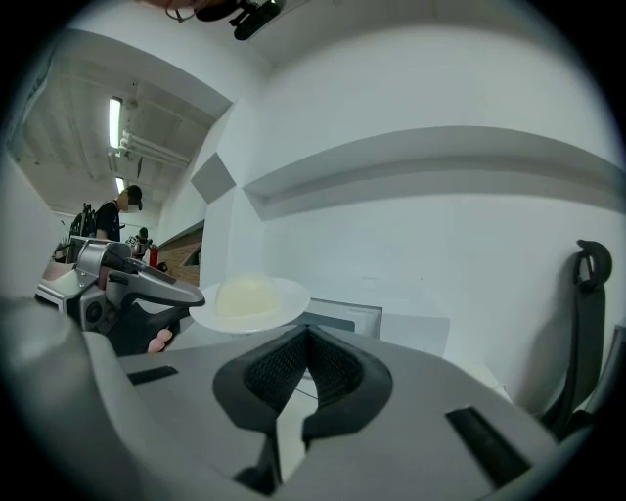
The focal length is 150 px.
Comparing the spot at pixel <181, 191> with the spot at pixel <292, 336>, the object at greater depth is the spot at pixel <181, 191>.
Comparing the spot at pixel <407, 226> with the spot at pixel <316, 360>, the nearer to the camera is the spot at pixel <316, 360>.
The 3D distance between the spot at pixel <407, 254> and the spot at pixel <189, 209> comes to 188.4 cm.
